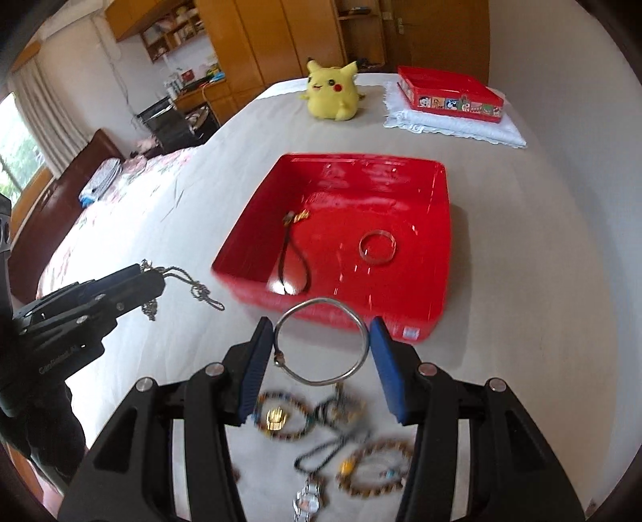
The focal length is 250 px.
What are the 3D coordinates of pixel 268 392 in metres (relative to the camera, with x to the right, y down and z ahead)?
(-0.060, 0.144, 0.241)

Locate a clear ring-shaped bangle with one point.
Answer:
[377,247]

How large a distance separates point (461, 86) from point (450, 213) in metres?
0.564

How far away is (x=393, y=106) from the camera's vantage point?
51.2 cm

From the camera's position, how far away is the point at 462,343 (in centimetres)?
22.9

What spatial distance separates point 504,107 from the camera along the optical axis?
1.684 ft

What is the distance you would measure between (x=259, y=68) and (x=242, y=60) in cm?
18.0

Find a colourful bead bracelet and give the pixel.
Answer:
(280, 418)

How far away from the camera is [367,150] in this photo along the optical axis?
440 mm

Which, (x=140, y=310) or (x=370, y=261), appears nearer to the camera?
(x=370, y=261)

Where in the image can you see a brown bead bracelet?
(377, 467)

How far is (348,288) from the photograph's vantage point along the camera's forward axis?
0.969 feet

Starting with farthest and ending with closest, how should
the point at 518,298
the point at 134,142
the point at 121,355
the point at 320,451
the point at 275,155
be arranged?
the point at 134,142 → the point at 275,155 → the point at 121,355 → the point at 518,298 → the point at 320,451

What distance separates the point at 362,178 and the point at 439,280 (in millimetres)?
205

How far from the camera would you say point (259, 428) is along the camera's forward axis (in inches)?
8.66

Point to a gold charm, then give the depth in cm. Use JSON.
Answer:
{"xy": [301, 215], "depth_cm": 37.0}

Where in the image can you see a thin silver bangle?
[321,341]

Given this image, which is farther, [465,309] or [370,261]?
[370,261]

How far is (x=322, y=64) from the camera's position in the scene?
4.897 ft

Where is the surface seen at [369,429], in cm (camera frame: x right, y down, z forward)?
(4.7, 16.7, 20.3)

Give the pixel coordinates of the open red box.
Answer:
[437, 224]

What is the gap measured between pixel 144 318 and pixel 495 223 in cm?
58.4

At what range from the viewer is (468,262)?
0.909 feet
